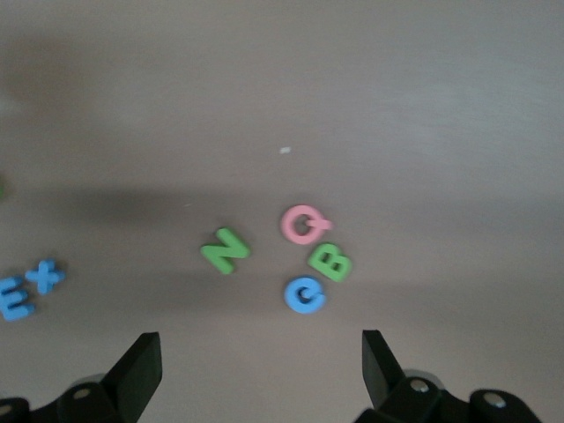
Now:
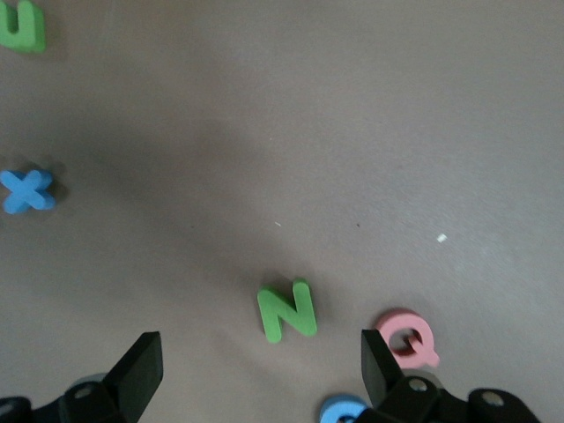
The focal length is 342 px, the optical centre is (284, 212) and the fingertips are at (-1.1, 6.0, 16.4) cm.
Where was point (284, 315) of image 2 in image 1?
[223, 254]
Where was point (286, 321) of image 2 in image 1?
[227, 256]
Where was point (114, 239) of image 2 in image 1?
[108, 273]
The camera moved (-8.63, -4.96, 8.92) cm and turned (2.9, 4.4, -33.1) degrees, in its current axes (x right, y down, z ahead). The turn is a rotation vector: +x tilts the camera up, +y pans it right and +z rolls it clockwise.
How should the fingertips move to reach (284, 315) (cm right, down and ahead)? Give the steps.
Same point in image 1: (223, 254)
Lens distortion: small
Corrected for the turn = (223, 254) rotated by (-2.9, -4.4, 33.1) degrees = (178, 223)
Parallax in x = 178 - 284 = -106 px
Pixels from centre = 178 - 284 = -106 px
Depth = (focal length · move right - pixels from centre · move ahead) / parallax = (342 · (-8.63) - (-106) · 8.92) / (-106) = (-2951.46 - (-945.52)) / (-106) = -2005.94 / (-106) = 18.9 cm
Right of the camera = (x - centre x) · depth / focal length = (284 - 284) · 18.9 / 342 = 0.0 cm
Down from the camera = (y - centre y) · depth / focal length = (315 - 212) · 18.9 / 342 = 5.7 cm
Offset = (right, down, depth) - fingertips = (0.0, 5.7, 18.9) - (-1.1, 6.0, 16.4) = (1.1, -0.3, 2.5) cm
Would closing now pinch that exact spot? no
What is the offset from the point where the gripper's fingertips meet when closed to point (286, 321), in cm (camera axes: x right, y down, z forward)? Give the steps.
Same point in image 1: (227, 256)
Lens distortion: small
Corrected for the turn = (227, 256) rotated by (-2.9, -4.4, 33.1) degrees = (180, 227)
Parallax in x = 180 - 286 = -106 px
Pixels from centre = 180 - 284 = -104 px
Depth = (focal length · move right - pixels from centre · move ahead) / parallax = (342 · (-8.63) - (-104) · 8.92) / (-106) = (-2951.46 - (-927.68)) / (-106) = -2023.78 / (-106) = 19.1 cm
Right of the camera = (x - centre x) · depth / focal length = (286 - 284) · 19.1 / 342 = 0.1 cm
Down from the camera = (y - centre y) · depth / focal length = (321 - 212) · 19.1 / 342 = 6.1 cm
Offset = (right, down, depth) - fingertips = (0.1, 6.1, 19.1) - (-1.1, 6.0, 16.4) = (1.2, 0.1, 2.7) cm
Would closing now pinch that exact spot? no
